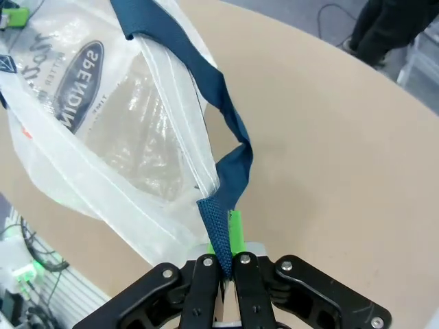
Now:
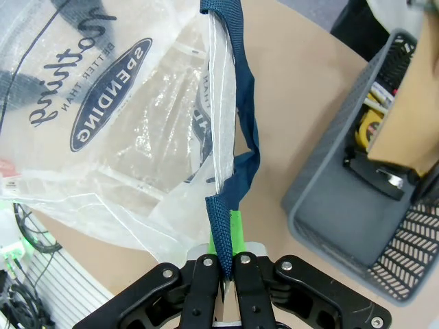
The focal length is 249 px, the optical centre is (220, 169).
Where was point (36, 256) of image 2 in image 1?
[46, 276]
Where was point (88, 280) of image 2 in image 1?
[96, 293]
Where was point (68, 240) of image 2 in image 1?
[68, 251]
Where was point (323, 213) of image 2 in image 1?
[299, 193]
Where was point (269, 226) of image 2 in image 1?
[247, 213]
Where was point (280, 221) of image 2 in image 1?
[257, 207]
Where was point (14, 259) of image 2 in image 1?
[27, 281]
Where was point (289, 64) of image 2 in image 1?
[245, 56]
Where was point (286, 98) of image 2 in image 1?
[245, 88]
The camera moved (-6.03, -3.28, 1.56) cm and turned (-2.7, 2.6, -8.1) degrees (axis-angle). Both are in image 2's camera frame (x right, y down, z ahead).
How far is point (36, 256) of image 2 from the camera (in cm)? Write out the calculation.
Match in image 1: (46, 276)
Lens distortion: too large to triangulate
Depth by eye: about 56.6 cm
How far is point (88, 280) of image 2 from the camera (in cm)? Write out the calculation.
Match in image 1: (96, 293)
Lens distortion: too large to triangulate
Depth by eye: about 55.3 cm
